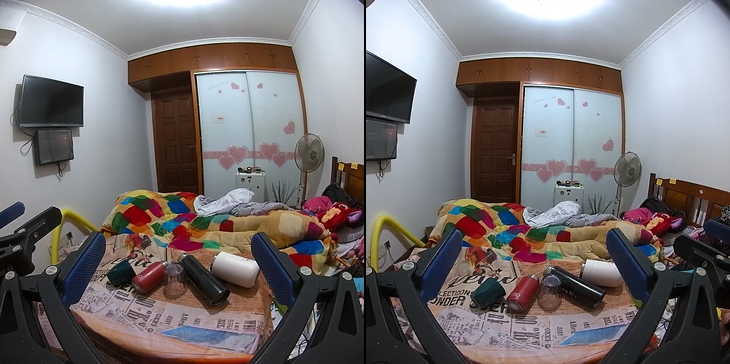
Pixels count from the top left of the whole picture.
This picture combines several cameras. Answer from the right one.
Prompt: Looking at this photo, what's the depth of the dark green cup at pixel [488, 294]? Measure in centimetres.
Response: approximately 36.2 cm

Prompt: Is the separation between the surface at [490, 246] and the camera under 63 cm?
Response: no

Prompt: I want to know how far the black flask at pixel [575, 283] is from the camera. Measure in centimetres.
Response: approximately 41.9 cm

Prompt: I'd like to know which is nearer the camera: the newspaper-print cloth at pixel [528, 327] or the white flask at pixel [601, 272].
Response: the newspaper-print cloth

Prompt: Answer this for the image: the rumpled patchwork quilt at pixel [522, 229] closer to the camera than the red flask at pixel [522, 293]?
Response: no

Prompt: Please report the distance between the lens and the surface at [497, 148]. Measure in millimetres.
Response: approximately 2761 mm

